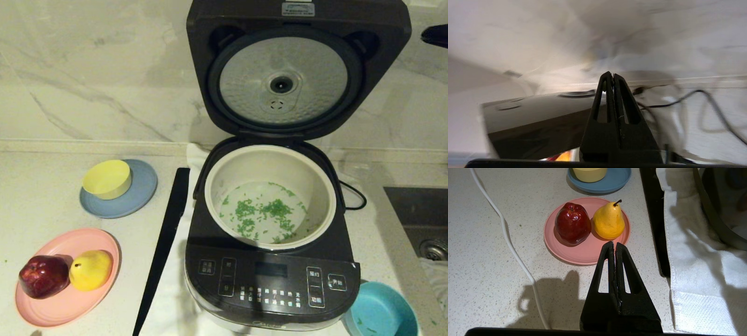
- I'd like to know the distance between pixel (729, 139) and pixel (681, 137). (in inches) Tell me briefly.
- Estimated: 3.9 inches.
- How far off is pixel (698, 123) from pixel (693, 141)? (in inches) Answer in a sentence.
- My estimate is 1.8 inches.
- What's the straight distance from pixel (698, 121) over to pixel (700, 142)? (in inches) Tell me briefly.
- 2.1 inches or so.
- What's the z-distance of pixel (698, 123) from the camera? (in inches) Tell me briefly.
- Approximately 15.1 inches.
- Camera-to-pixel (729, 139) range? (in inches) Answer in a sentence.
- The depth is 13.5 inches.
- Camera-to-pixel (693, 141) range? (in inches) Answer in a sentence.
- The camera is 15.1 inches from pixel (693, 141).
